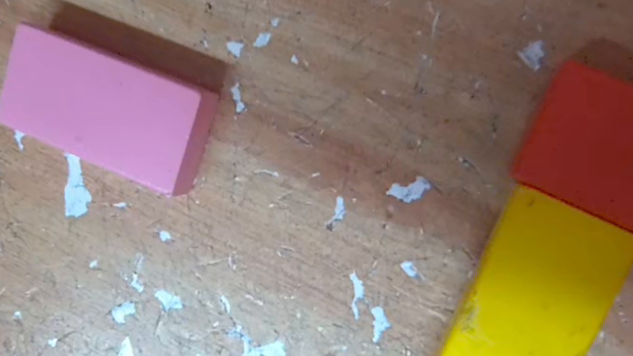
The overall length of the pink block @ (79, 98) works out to 6.3 cm.
